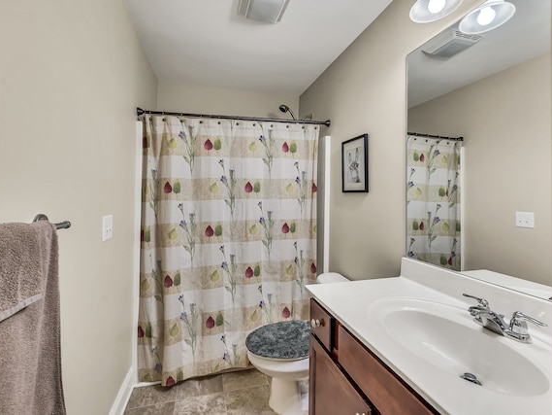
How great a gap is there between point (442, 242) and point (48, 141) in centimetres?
158

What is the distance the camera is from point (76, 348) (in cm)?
99

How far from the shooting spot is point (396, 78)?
4.54 ft

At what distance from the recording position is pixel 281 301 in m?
2.01

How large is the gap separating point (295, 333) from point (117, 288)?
1.07 metres

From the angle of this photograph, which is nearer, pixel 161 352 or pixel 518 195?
pixel 518 195

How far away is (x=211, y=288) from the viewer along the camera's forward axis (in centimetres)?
183

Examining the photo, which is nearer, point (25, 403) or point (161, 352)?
point (25, 403)

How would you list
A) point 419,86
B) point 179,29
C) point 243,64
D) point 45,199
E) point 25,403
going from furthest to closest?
1. point 243,64
2. point 179,29
3. point 419,86
4. point 45,199
5. point 25,403

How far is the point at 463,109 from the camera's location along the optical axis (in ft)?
3.53

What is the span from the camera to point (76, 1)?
0.91 metres

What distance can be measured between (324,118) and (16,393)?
7.17 ft

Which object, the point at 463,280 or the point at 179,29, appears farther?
the point at 179,29

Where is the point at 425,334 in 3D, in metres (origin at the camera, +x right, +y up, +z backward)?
(0.55, -0.47, -0.97)

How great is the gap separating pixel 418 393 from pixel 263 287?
1.45 m

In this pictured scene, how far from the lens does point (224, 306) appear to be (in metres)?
1.87

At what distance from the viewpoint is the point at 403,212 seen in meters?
1.35

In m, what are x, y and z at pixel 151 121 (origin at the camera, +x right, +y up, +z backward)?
(-0.85, 0.58, -1.72)

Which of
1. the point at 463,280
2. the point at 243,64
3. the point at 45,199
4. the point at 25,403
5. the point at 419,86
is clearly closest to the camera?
the point at 25,403

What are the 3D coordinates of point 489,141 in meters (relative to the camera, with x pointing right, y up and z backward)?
(0.80, 0.25, -0.99)

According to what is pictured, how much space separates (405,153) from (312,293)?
85 centimetres

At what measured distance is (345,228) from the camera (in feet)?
6.08

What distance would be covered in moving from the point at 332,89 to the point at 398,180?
1.03m
